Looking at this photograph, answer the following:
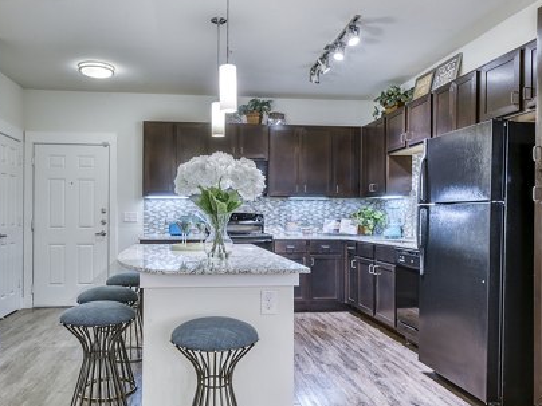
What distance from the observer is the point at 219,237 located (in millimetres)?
2276

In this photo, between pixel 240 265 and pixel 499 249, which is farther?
pixel 499 249

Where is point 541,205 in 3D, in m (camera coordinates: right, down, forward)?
(1.46, 0.02, 2.42)

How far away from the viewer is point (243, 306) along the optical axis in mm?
2086

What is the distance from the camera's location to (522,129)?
261cm

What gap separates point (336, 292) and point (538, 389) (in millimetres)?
2573

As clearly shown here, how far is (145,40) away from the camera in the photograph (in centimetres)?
358

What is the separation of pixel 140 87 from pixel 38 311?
2.89 m

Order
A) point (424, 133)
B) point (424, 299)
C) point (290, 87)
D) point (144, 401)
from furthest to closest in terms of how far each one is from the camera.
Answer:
point (290, 87)
point (424, 133)
point (424, 299)
point (144, 401)

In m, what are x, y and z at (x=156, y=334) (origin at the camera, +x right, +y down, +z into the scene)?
(-0.57, 0.65, 1.98)

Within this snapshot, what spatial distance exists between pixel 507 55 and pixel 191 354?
2902 mm

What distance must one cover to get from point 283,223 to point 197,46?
253 centimetres

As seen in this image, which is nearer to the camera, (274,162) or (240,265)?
(240,265)

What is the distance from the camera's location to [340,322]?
4488mm

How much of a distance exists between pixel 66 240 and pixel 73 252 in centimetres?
17

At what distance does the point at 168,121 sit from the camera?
514cm

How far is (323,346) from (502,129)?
7.14 feet

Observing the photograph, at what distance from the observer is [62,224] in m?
4.81

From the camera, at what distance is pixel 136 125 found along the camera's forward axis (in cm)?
508

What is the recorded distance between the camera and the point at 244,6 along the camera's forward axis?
306 centimetres

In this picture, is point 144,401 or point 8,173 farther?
point 8,173

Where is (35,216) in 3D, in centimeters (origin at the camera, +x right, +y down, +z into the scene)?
(-283, 16, 474)

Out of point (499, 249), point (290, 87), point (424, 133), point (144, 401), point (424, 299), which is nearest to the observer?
point (144, 401)
